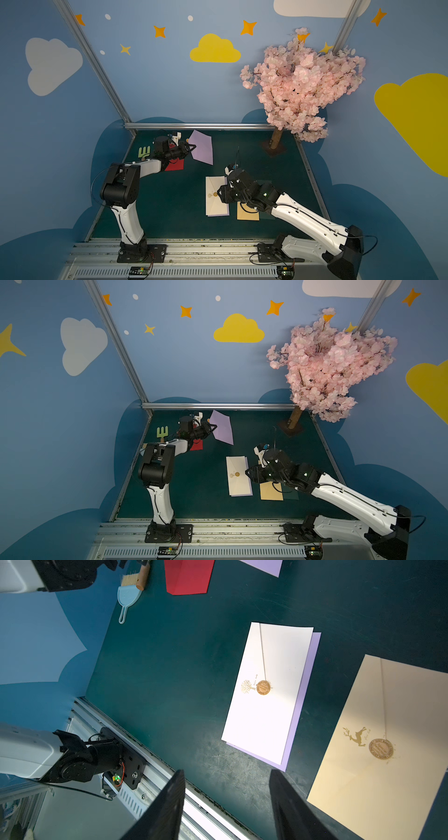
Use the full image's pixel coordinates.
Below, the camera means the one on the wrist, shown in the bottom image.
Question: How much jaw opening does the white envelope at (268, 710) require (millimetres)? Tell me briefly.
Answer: It's about 112 millimetres across.

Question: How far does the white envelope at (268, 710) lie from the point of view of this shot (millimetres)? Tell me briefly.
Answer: About 280 millimetres.

